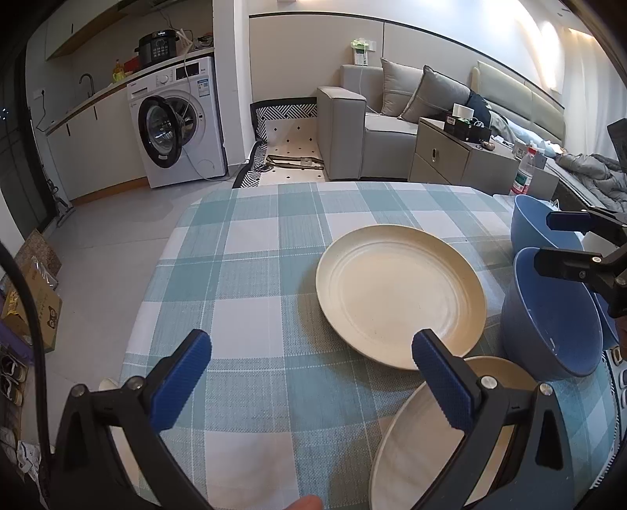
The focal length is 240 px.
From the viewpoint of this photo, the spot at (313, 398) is 183 mm away.
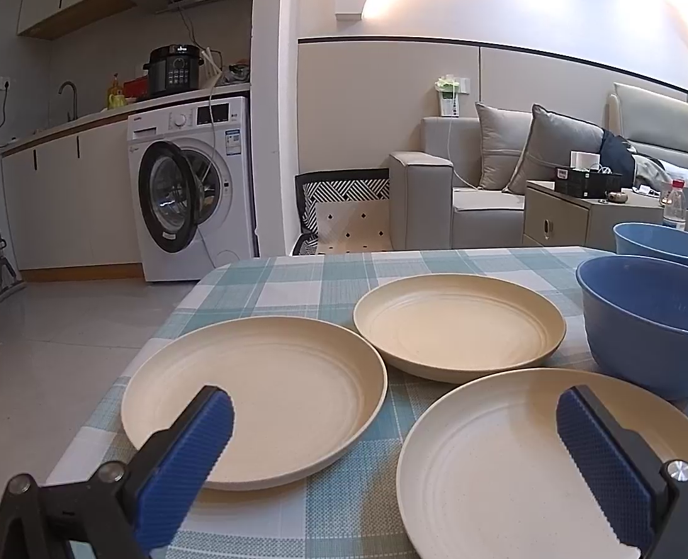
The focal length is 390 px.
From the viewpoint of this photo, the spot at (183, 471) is 79 mm away.
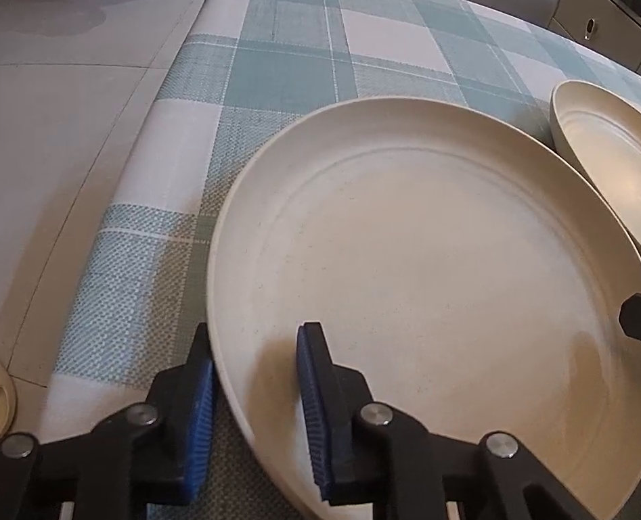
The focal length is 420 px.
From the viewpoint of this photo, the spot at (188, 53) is 219 mm away.
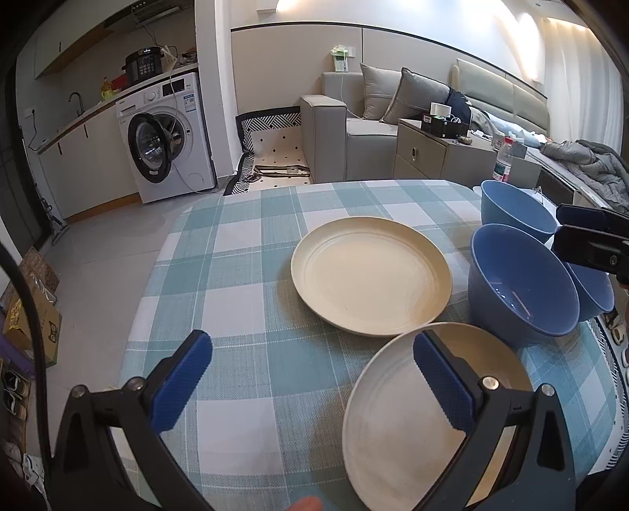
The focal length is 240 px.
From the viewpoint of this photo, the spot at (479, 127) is 1158 mm away.
